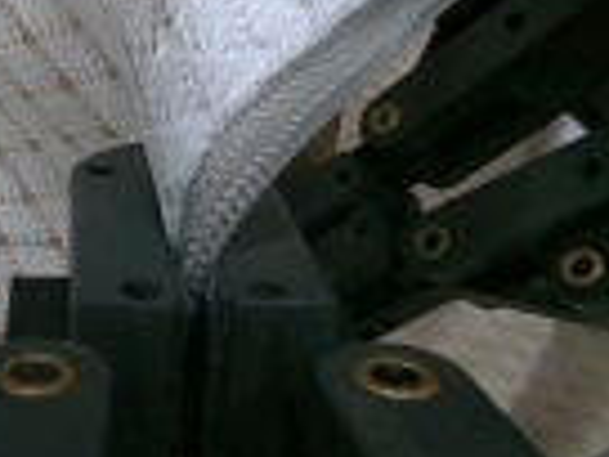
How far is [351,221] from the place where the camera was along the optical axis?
0.151 meters

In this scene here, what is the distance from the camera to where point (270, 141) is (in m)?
0.100

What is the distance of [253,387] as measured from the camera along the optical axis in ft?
0.272

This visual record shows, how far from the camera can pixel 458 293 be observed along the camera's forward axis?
152 millimetres

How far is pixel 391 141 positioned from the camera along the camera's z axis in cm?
15.4

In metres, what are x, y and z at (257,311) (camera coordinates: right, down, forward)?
(-0.004, 0.007, 0.082)

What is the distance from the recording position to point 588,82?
15.6 cm

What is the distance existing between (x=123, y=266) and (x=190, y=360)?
0.010 m

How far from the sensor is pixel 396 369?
78 millimetres

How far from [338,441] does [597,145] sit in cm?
8.0

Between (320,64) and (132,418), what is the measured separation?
0.151 feet

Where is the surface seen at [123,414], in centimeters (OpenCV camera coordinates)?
(-1.6, 1.6, 8.2)

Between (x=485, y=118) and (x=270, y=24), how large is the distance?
65 mm

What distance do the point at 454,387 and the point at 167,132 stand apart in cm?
3.9

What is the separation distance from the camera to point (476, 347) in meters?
0.219

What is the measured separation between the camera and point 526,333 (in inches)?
8.80

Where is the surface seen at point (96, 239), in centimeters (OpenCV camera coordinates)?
(-2.0, 0.1, 9.1)
